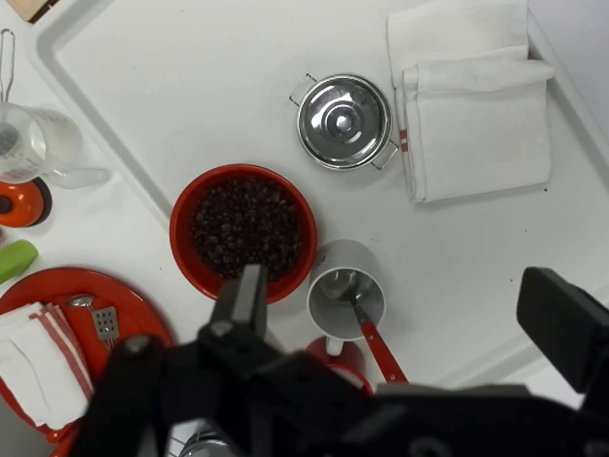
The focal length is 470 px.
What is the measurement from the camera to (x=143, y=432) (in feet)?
0.279

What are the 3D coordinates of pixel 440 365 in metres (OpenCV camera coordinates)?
(0.173, 0.175, 0.593)

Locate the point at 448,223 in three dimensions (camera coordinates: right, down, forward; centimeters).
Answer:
(16.8, -0.6, 54.2)

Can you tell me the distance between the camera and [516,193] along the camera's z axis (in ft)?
1.742

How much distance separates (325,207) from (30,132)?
322 mm

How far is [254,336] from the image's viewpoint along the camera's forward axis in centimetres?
11.5

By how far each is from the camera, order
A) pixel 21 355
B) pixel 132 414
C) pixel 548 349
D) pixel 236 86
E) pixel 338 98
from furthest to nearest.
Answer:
pixel 21 355 → pixel 236 86 → pixel 338 98 → pixel 548 349 → pixel 132 414

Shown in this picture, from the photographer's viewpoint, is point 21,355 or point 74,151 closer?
point 74,151

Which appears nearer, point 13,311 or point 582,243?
point 582,243

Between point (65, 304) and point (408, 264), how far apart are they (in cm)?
43.7

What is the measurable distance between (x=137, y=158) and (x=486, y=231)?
0.422 metres

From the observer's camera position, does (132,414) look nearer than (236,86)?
Yes

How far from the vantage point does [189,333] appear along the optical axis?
60.2 centimetres

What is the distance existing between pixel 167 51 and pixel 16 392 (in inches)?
18.54

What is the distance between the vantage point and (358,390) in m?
0.089

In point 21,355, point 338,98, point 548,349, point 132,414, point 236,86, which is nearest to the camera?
point 132,414

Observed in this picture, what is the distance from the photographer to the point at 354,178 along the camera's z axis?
0.533 meters

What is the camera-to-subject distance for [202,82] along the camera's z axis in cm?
53.1

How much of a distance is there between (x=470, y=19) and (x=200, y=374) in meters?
0.491

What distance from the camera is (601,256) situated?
54.4 centimetres

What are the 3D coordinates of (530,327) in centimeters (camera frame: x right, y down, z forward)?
(7.3, 3.2, 15.2)

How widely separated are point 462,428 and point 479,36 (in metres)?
0.490

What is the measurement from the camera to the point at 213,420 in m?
0.117
